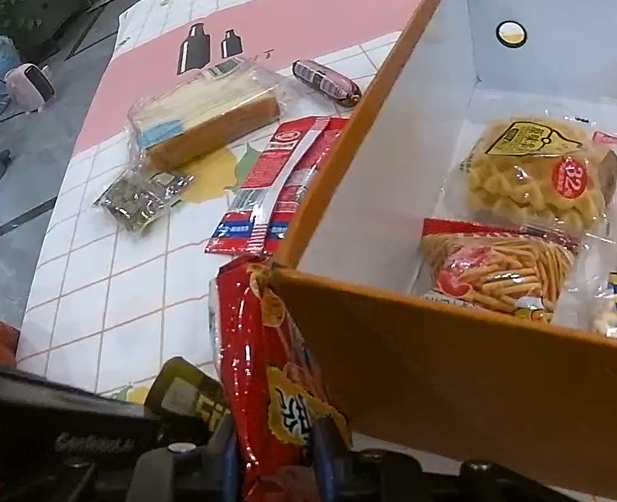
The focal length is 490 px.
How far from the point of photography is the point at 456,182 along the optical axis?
287 mm

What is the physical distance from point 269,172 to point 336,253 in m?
0.194

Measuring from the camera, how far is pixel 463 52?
1.010 ft

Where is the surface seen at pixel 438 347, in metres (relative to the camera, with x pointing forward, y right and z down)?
(0.121, 0.034, 0.024)

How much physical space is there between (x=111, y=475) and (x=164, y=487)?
0.65 inches

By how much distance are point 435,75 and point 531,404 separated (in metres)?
0.182

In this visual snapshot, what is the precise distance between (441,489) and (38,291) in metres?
0.366

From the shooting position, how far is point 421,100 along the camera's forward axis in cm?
22.4

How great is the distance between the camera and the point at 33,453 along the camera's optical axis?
0.088 meters

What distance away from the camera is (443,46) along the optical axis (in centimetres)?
25.4

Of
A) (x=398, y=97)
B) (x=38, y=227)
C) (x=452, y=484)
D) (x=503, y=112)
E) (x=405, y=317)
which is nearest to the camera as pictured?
(x=452, y=484)

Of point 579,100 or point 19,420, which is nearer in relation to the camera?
point 19,420

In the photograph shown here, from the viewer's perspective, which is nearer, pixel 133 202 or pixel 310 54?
pixel 133 202

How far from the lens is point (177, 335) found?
276mm

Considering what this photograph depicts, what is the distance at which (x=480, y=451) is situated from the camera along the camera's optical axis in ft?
0.553

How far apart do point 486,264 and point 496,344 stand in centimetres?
8.6

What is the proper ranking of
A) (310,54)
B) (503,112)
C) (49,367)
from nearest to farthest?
(49,367) → (503,112) → (310,54)

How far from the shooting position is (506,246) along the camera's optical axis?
198mm

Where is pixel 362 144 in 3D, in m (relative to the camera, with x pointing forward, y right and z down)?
(0.167, 0.019, -0.037)

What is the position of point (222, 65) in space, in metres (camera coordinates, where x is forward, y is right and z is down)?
(0.443, -0.080, -0.181)

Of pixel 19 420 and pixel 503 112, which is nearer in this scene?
pixel 19 420

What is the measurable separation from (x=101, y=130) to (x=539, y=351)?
0.525 metres

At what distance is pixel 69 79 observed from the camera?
2059 millimetres
